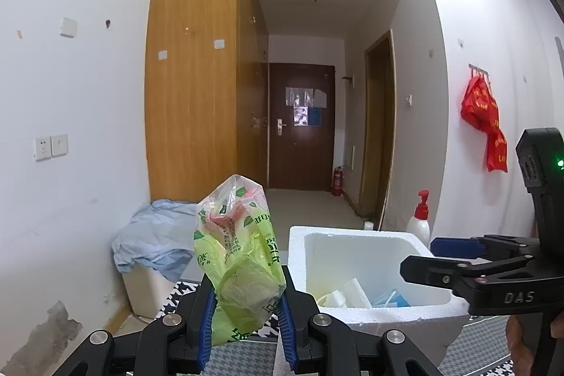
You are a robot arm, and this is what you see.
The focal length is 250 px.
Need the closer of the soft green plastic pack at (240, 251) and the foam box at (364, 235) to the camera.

soft green plastic pack

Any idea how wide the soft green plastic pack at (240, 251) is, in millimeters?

37

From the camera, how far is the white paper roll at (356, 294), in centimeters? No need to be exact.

29

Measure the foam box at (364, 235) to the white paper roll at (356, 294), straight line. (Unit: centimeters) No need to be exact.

8

